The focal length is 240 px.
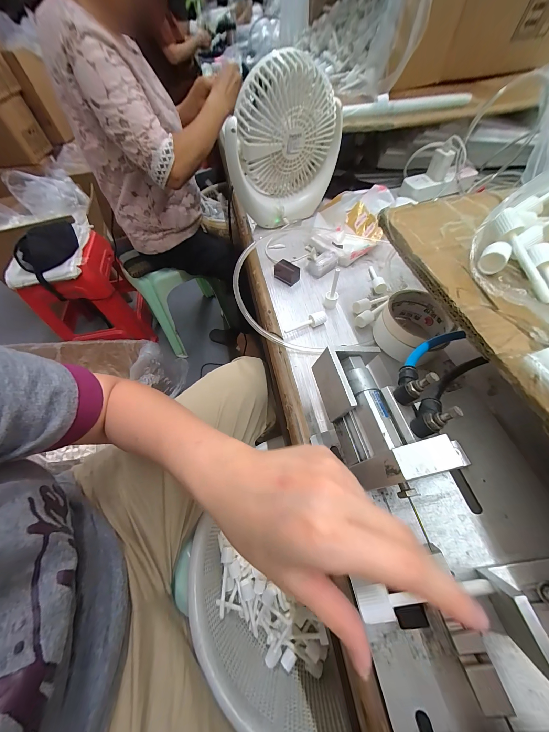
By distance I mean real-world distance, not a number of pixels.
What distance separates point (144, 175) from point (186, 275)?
0.300 m

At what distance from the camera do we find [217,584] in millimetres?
375

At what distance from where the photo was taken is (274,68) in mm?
345

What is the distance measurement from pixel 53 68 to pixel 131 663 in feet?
3.154

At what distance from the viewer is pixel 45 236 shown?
876 mm

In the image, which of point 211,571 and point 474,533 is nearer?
point 474,533

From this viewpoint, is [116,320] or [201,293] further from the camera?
[201,293]

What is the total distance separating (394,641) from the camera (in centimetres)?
17.4

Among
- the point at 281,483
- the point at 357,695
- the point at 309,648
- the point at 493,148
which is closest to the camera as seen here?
the point at 281,483

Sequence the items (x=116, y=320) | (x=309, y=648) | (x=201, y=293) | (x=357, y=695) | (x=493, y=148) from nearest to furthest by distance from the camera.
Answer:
(x=357, y=695), (x=309, y=648), (x=493, y=148), (x=116, y=320), (x=201, y=293)

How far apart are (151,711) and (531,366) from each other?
1.492ft

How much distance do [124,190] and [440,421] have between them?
2.834 feet

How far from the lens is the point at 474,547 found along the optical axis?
17.9 centimetres

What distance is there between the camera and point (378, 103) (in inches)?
17.63

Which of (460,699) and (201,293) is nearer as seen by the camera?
(460,699)

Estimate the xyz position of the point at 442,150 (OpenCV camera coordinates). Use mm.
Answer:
(330, -423, 477)

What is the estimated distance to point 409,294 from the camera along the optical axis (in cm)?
32.5

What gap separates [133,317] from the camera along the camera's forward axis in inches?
43.04

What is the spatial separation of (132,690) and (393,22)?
1062mm

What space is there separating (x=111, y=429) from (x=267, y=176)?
1.525 ft

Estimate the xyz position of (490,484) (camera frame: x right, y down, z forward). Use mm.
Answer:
(171, 94, 193)

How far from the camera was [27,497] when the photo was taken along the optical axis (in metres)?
0.190

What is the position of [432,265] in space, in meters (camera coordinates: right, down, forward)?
(0.140, -0.089, 0.215)
